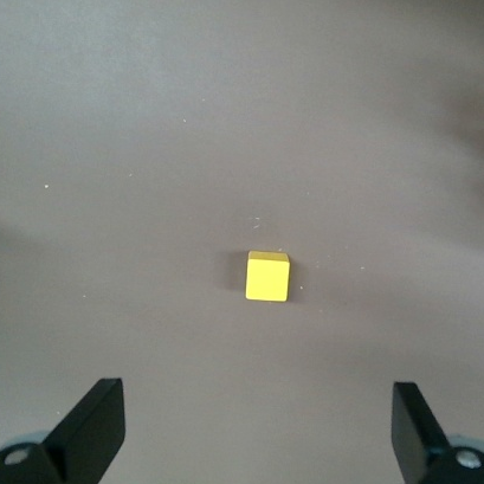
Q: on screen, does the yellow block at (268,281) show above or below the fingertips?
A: above
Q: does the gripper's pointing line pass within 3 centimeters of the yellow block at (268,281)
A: no
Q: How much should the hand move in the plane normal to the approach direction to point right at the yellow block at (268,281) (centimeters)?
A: 1.5 centimeters left, 4.8 centimeters down
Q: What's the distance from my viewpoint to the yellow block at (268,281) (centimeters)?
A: about 54.3 centimeters
